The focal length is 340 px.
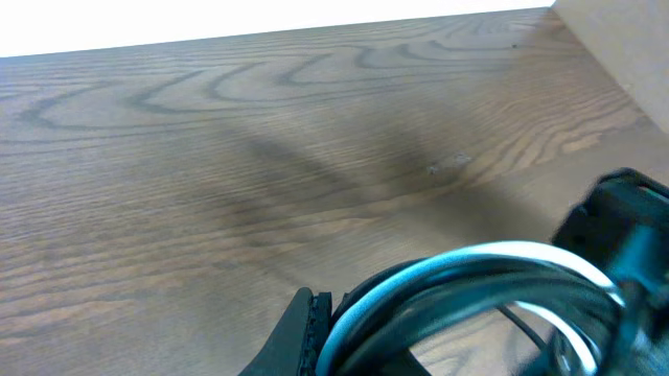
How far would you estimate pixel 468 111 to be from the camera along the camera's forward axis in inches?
22.32

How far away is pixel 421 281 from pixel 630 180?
0.465 feet

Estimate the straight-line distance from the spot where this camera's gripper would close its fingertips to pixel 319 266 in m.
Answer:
0.302

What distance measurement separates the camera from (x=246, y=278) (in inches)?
14.44

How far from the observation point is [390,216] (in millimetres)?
442

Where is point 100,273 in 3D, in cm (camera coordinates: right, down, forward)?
(-23.6, 8.5, 33.7)

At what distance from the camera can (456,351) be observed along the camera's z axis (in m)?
0.384

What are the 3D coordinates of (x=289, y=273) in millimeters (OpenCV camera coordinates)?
(-54, 95, 380)

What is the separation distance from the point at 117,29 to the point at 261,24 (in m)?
0.198

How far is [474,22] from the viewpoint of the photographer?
0.693 metres

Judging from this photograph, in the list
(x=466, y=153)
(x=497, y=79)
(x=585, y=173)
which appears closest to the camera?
(x=466, y=153)

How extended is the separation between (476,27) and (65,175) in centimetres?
73.1

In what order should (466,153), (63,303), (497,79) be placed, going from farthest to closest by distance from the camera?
(497,79), (466,153), (63,303)

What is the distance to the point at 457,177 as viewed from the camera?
498mm

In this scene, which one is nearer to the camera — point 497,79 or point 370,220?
point 370,220

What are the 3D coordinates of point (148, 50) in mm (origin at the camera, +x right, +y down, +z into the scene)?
(-264, -194, 473)

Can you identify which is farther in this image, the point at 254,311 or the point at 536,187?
the point at 536,187

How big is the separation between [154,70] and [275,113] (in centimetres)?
17.4

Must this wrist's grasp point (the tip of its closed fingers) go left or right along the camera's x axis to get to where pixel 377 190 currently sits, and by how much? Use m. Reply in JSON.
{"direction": "right", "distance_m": 0.056}

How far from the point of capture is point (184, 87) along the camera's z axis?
46.0 centimetres

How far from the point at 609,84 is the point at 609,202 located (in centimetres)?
75.2

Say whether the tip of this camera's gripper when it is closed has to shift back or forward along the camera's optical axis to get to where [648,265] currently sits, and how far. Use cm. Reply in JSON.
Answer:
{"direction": "forward", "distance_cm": 3.1}

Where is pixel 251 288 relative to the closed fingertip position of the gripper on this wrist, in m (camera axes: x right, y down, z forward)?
(-0.091, 0.074, 0.268)

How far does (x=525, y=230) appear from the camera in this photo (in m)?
0.483

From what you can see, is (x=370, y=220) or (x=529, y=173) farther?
(x=529, y=173)

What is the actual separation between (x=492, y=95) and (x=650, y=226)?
1.717 feet

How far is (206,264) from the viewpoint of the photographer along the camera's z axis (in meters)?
0.364
